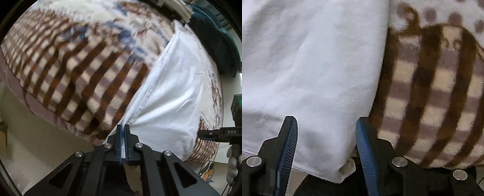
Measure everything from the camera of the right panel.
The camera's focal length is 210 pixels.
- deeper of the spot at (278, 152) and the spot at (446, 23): the spot at (446, 23)
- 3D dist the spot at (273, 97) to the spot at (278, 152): 0.100 m
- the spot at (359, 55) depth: 0.153 m
